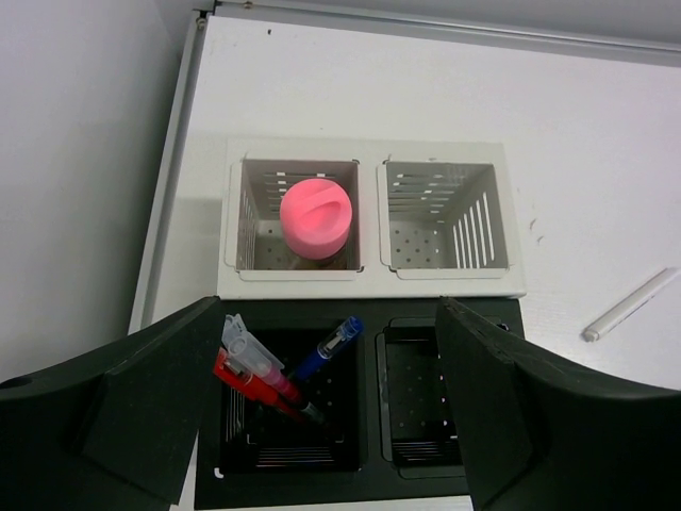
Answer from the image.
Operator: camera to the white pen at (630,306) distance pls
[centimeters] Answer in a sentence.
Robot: From the viewpoint of this photo, the white pen at (630,306) is 39.6 cm away.
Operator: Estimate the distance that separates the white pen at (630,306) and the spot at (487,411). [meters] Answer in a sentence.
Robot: The distance from the white pen at (630,306) to the spot at (487,411) is 0.384 m.
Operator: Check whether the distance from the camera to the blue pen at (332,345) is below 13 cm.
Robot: no
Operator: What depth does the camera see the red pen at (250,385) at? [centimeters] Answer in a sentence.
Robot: From the viewpoint of this photo, the red pen at (250,385) is 23.2 cm away.
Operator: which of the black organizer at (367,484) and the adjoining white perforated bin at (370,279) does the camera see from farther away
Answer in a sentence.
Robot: Comparing the adjoining white perforated bin at (370,279) and the black organizer at (367,484), the more distant object is the adjoining white perforated bin.
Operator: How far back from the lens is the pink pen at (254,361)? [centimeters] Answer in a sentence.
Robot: The range from the camera to the pink pen at (254,361) is 22.4 cm.
